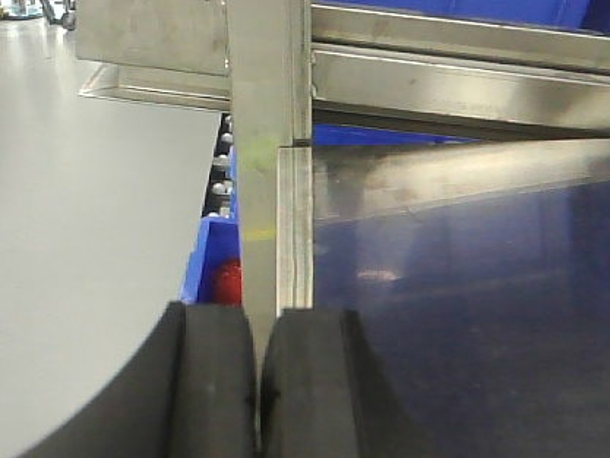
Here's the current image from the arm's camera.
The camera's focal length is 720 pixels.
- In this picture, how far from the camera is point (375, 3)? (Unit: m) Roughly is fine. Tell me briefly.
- Around 0.66m.
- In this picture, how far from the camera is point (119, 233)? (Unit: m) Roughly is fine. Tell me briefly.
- Around 2.15m.
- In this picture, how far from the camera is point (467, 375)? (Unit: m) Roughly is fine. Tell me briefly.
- Around 0.34m.
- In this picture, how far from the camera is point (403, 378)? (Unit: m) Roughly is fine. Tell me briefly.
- Around 0.34m.
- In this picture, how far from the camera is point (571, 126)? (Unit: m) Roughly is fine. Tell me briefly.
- Around 0.60m.
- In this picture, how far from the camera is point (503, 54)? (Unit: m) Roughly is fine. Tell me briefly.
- Around 0.57m.
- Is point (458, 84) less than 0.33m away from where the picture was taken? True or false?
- False.
